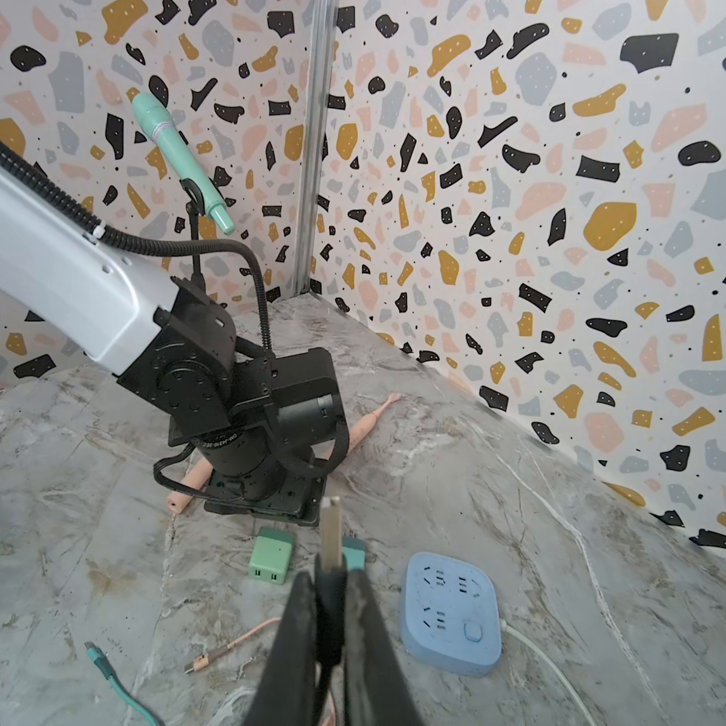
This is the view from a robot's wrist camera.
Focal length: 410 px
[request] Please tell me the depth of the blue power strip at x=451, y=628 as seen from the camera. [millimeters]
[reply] 401 millimeters
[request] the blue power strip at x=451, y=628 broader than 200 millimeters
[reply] no
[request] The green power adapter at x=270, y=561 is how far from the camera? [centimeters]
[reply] 43.7 centimeters
